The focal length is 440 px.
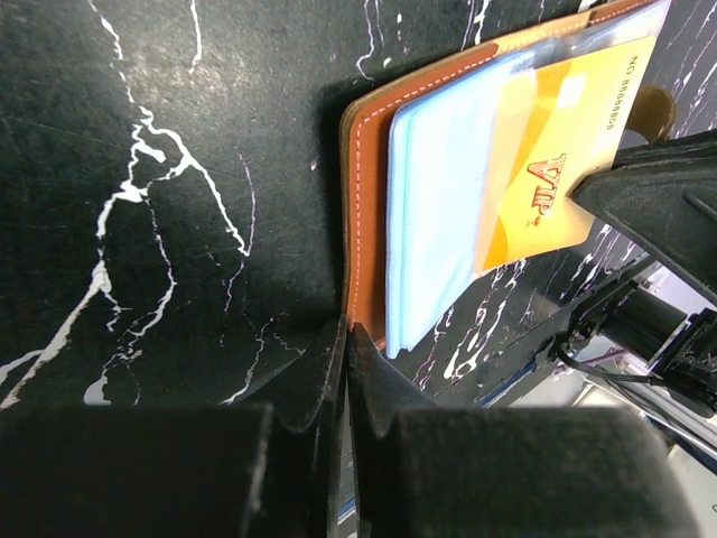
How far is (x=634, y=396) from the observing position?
0.694 m

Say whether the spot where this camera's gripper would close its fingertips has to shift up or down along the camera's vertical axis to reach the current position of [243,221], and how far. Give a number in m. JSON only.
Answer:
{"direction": "up", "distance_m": 0.030}

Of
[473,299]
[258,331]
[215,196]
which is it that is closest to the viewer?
[215,196]

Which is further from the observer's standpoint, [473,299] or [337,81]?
[473,299]

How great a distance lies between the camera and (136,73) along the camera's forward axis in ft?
0.230

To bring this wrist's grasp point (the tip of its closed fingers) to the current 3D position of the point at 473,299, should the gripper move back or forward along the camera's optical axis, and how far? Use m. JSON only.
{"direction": "forward", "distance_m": 0.067}

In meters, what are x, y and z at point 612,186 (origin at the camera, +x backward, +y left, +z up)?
(-0.161, -0.097, 0.032)

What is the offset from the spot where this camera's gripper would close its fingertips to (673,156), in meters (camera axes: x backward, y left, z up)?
(-0.010, -0.121, 0.061)

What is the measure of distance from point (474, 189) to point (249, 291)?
3.02 inches

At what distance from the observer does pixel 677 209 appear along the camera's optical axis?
0.158 metres

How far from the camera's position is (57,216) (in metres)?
0.074

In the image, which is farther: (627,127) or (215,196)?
(627,127)

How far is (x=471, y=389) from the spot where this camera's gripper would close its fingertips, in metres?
0.196

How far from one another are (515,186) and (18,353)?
0.150 m

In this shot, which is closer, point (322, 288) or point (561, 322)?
point (322, 288)

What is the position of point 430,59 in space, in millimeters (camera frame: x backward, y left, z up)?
(-110, -20, 53)

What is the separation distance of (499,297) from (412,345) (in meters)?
0.098

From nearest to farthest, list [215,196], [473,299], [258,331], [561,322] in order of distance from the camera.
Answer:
[215,196]
[258,331]
[473,299]
[561,322]

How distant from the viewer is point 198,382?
0.121 m

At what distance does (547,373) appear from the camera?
473 millimetres

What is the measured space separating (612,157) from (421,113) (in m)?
0.103

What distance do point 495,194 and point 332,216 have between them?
6.5 centimetres

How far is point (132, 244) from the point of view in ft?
0.283

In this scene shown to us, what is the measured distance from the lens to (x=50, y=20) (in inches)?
2.37

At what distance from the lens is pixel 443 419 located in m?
0.034

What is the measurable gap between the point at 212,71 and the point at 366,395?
6.6 centimetres

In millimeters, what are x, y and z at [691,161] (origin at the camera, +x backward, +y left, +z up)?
(-154, -121, 39)
